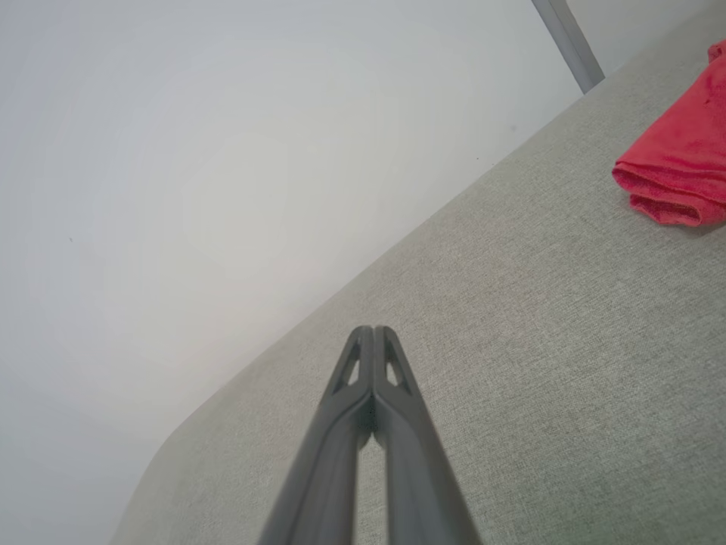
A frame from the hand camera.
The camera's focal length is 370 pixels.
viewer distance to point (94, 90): 39.9 centimetres.
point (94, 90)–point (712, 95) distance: 52.7 centimetres.
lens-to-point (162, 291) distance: 50.9 centimetres.
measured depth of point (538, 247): 25.0 centimetres.
